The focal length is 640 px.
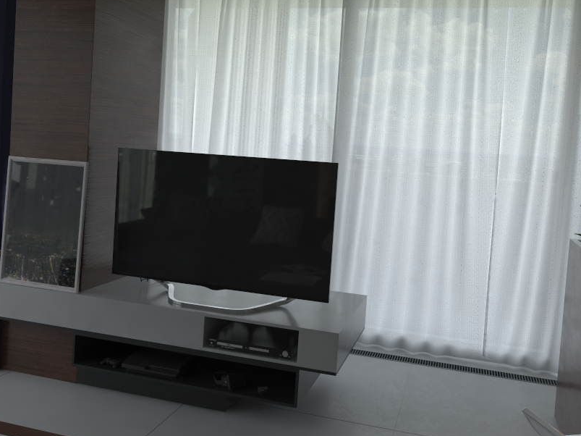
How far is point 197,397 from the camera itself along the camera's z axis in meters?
3.31

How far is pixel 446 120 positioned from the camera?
4.31 meters

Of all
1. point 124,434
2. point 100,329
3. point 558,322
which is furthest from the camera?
point 558,322

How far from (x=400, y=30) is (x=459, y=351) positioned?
2195 millimetres

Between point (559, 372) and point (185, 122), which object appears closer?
point (559, 372)

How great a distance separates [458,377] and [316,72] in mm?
2248

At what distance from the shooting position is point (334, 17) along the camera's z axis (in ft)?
14.6

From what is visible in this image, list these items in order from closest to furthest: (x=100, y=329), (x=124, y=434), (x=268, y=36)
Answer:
(x=124, y=434)
(x=100, y=329)
(x=268, y=36)

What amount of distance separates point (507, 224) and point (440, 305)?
69 centimetres

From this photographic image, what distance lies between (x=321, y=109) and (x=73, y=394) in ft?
8.06

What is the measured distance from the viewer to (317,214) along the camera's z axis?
3.21 metres

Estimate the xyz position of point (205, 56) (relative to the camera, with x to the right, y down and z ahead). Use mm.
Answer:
(-641, -1209, 4720)

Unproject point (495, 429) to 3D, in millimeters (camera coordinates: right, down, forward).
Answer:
(1037, 1062, 3339)

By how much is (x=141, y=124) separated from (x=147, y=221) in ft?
2.42

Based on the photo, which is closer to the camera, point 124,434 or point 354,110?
point 124,434

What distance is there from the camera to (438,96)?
14.0 feet

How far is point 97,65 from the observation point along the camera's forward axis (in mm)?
3355

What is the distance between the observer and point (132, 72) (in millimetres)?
3719

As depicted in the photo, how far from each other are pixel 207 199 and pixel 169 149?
64.1 inches

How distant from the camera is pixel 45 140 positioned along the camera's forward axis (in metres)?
3.42

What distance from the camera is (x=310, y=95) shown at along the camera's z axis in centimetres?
452

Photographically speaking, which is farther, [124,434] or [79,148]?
[79,148]

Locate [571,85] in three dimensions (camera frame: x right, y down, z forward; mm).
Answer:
(1767, -833, 4040)
